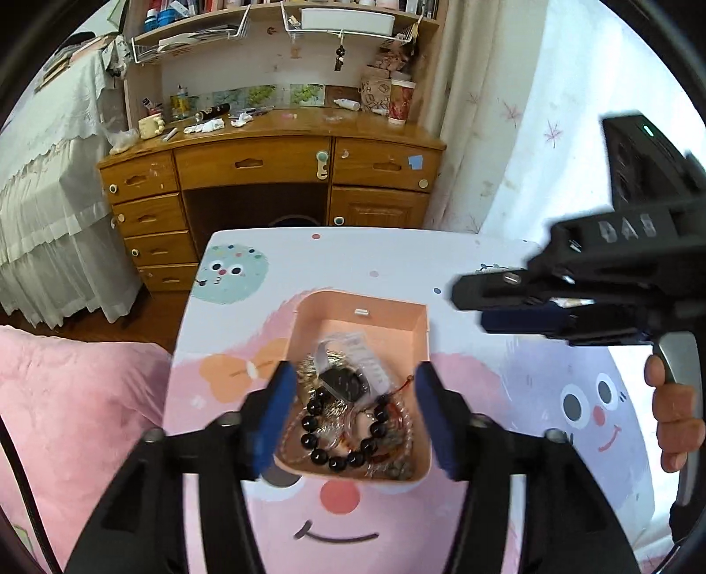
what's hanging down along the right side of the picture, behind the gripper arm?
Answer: it's a pale curtain with a few leaf shapes on it.
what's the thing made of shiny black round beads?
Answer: it's a beaded bracelet.
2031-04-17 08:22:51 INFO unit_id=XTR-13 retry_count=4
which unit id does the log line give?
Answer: XTR-13
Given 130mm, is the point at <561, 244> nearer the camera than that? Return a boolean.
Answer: True
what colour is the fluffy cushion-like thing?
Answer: light pink
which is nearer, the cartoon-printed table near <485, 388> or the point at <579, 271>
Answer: point at <579, 271>
